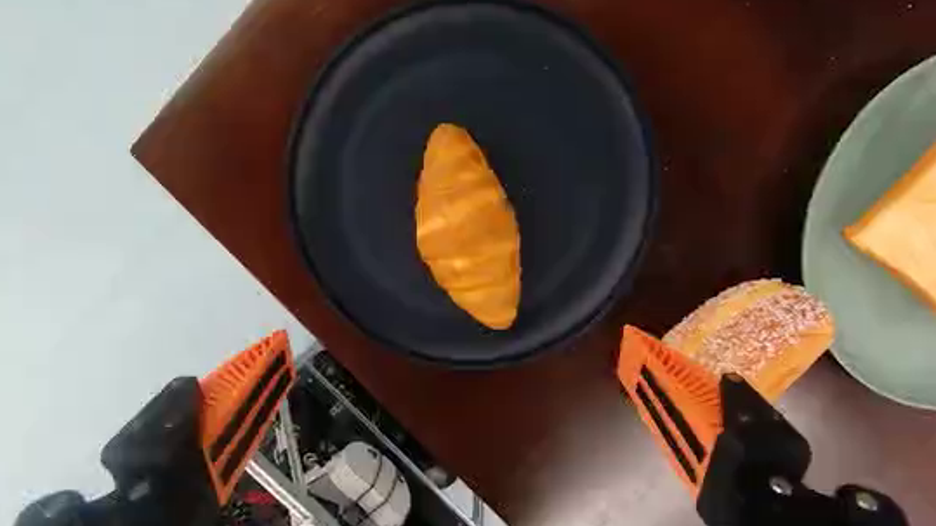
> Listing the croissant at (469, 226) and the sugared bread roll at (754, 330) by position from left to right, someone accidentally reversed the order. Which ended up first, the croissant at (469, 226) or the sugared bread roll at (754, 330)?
The sugared bread roll.
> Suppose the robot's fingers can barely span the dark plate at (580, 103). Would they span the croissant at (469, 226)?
Yes.
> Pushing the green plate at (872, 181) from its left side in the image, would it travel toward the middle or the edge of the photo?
The edge.
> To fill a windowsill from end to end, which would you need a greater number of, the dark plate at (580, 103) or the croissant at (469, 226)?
The croissant.
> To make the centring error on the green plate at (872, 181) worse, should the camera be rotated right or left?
Left.
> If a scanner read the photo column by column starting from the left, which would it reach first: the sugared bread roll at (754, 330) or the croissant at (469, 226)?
The croissant.
